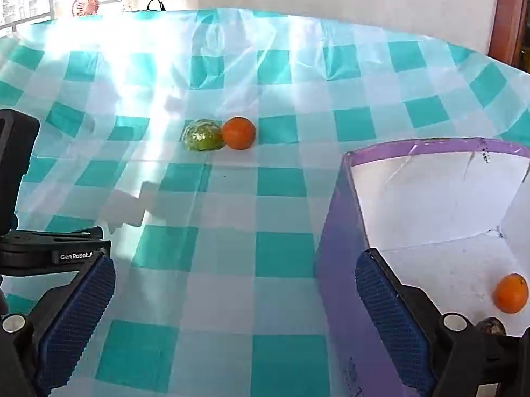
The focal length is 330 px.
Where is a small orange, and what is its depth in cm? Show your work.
Pixel: (239, 131)
Opposite edges: (221, 133), (255, 133)
Apparent size = 255 - 221 = 34 px
Actual size ≈ 4.5 cm
Depth = focal length * actual size / apparent size = 330 * 4.5 / 34 = 43.7 cm
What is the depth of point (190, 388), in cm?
19.1
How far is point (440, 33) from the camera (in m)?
0.62
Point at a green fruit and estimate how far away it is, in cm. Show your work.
Pixel: (203, 134)
Opposite edges: (183, 140), (220, 131)
Apparent size = sqrt((220 - 183)^2 + (140 - 131)^2) = 38 px
Actual size ≈ 5.1 cm
Depth = focal length * actual size / apparent size = 330 * 5.1 / 38 = 44.3 cm
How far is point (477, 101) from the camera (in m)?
0.38
